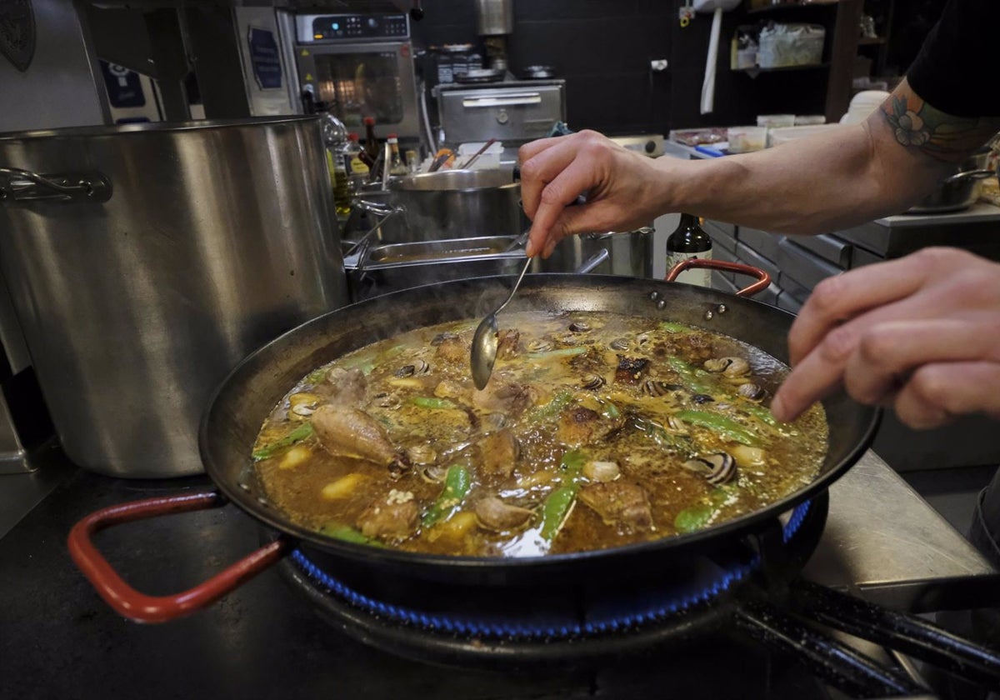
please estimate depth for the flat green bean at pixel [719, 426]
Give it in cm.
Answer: 62.9 centimeters.
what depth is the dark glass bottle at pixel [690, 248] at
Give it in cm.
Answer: 105.2 centimeters.
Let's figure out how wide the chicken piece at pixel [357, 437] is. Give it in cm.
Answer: 3.9 centimeters.
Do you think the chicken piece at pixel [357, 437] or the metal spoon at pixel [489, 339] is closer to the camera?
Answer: The chicken piece.
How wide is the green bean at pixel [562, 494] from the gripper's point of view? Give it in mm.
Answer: 18 millimeters.
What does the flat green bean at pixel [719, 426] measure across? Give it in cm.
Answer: 1.5 centimeters.
